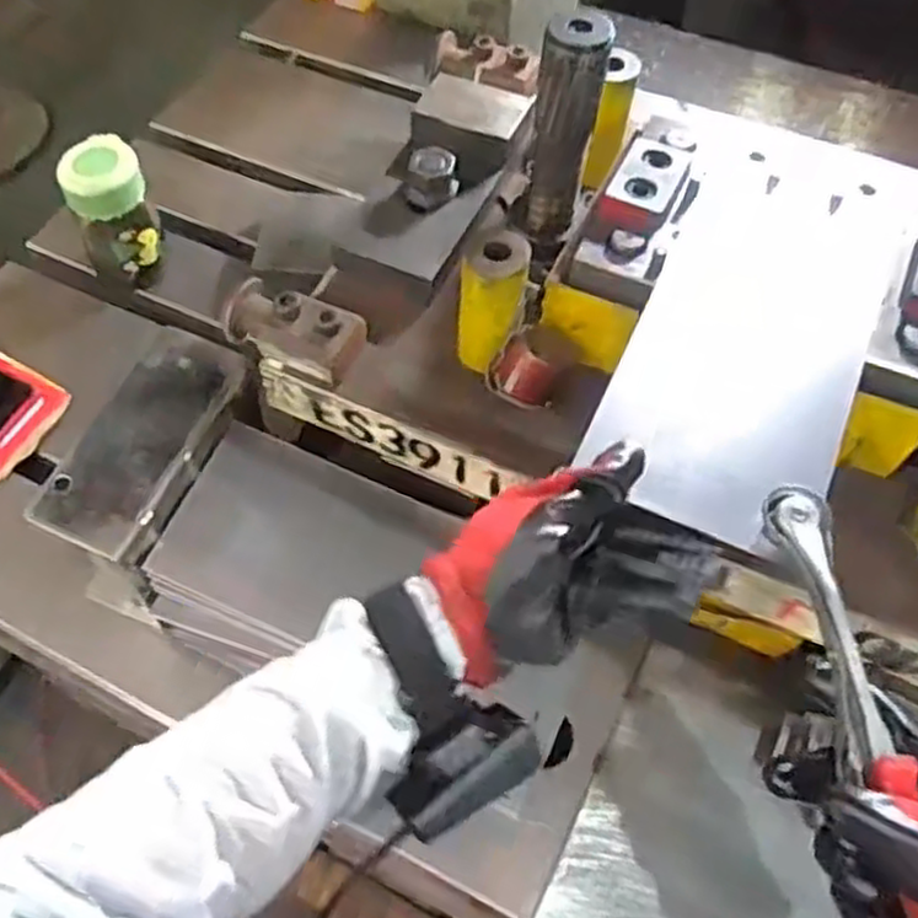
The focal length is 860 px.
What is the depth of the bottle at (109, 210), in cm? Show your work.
Edge pixels: (89, 136), (144, 286)
Physical size ~ 14.0 cm
Size in the image = sqrt((144 - 89)**2 + (286 - 136)**2) = 160 px
Distance = focal length * physical size / size in the image = 860 * 14.0 / 160 = 75.2 cm
